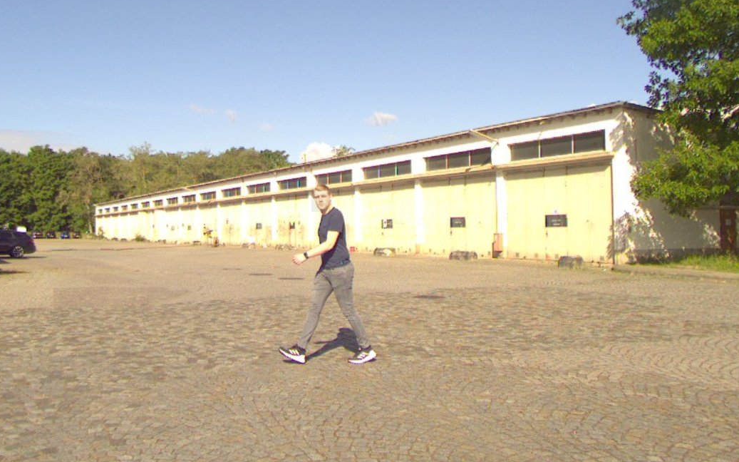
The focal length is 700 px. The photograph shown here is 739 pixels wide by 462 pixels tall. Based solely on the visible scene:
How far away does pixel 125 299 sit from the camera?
13.6 metres

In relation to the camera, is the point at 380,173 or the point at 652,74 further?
the point at 380,173

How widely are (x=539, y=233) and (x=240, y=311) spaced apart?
21.1 meters

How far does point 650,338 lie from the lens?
9.78 metres

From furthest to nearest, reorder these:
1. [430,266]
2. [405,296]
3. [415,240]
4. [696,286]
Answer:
[415,240]
[430,266]
[696,286]
[405,296]

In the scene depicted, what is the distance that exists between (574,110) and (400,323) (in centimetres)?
2036

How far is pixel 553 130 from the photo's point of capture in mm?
29483

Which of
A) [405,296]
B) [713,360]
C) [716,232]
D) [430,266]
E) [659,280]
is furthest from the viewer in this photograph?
[716,232]

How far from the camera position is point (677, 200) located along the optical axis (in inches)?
972

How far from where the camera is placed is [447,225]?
116ft

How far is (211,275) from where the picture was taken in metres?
20.3

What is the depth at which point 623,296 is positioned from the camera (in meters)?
14.8

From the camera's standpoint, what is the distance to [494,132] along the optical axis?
32300 mm

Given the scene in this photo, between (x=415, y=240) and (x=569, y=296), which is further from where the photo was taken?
(x=415, y=240)

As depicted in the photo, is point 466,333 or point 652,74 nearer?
point 466,333

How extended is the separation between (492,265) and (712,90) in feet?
27.3

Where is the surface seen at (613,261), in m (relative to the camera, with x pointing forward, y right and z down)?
(25.40, 8.02, 0.94)

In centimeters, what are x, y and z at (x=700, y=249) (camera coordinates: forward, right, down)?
(2583, 1087, 54)

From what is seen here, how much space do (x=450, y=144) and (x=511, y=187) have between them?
4.38 meters

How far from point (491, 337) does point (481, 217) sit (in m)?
24.3

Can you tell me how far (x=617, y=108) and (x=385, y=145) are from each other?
14.7 metres

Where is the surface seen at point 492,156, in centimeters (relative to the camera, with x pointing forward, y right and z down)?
(3251, 532, -322)

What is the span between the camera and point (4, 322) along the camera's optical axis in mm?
10010
